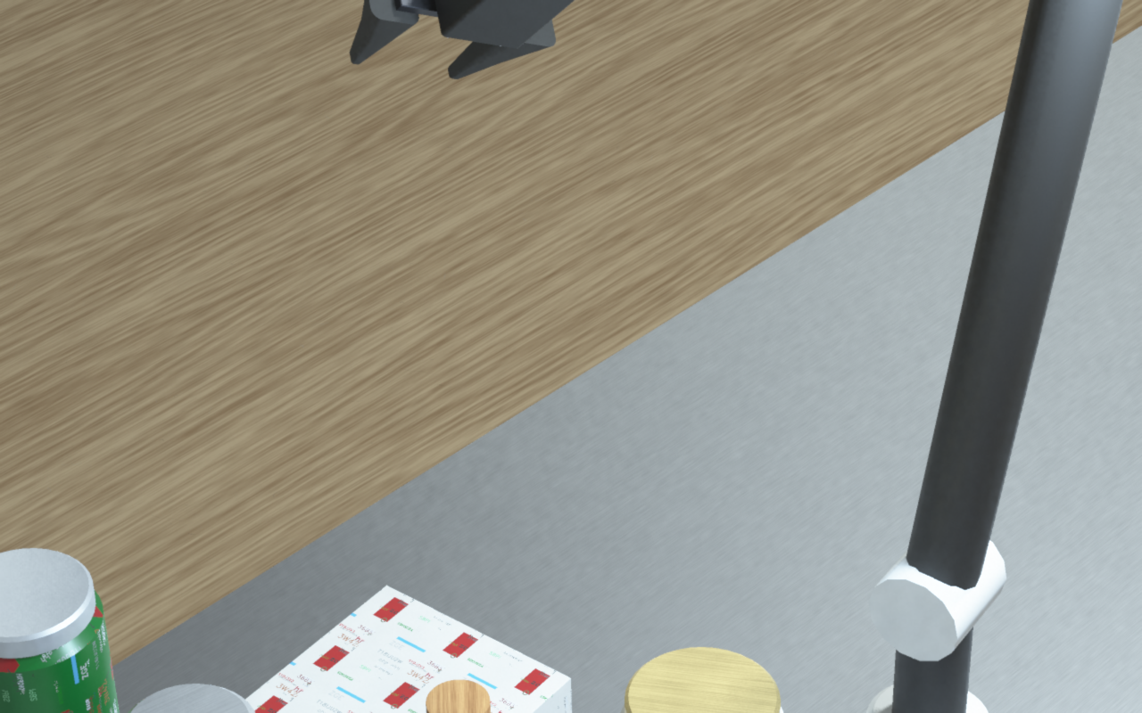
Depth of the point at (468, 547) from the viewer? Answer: 1.76 m
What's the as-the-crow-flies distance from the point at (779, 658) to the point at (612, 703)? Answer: 0.11 m
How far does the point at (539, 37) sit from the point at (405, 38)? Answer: 2.51 m
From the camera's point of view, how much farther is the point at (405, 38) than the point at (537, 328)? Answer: 0.59 m
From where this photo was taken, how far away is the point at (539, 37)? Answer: 1.53 m
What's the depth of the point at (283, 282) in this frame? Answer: 3.52 m
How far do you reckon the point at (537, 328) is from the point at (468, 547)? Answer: 1.67 m
